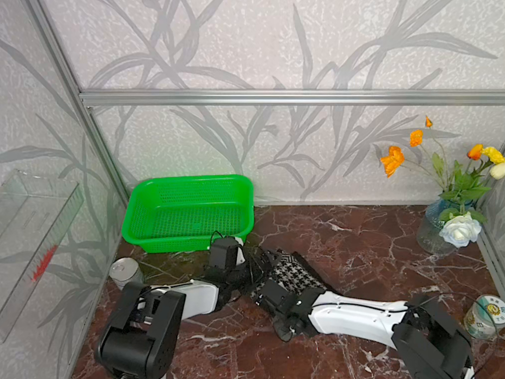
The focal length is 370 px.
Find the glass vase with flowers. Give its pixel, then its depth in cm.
(452, 221), 83.0 cm
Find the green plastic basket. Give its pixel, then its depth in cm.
(161, 213), 120.7 cm
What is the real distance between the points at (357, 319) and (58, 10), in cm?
91.5
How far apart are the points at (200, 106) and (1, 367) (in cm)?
75.0
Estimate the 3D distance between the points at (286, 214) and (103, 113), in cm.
60.4
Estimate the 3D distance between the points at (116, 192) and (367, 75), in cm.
84.3
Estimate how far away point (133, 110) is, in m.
1.007
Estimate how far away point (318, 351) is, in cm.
91.4
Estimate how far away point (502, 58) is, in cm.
91.0
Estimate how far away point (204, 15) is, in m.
0.834
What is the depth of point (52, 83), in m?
0.885
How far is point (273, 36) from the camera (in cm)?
86.9
